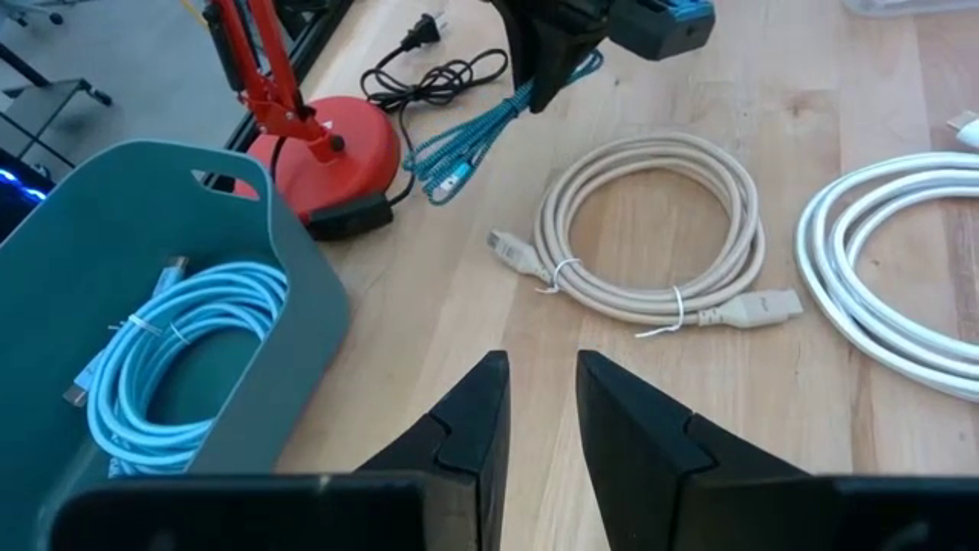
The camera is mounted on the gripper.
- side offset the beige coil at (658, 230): Right 97 millimeters
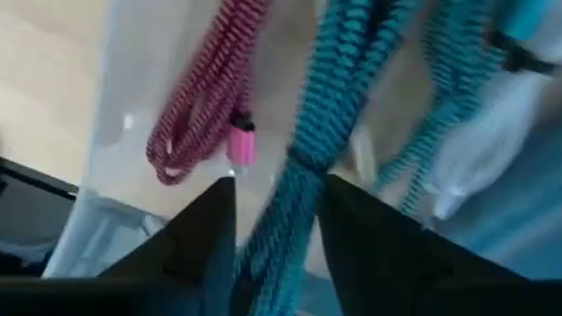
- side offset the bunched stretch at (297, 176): Right 5 millimeters
